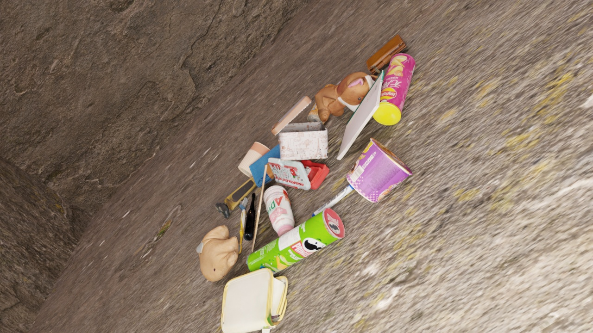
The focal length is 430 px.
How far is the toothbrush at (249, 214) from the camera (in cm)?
126.6
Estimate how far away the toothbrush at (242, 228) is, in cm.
125.5
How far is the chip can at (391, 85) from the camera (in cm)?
109.0
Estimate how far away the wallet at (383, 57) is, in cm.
132.0
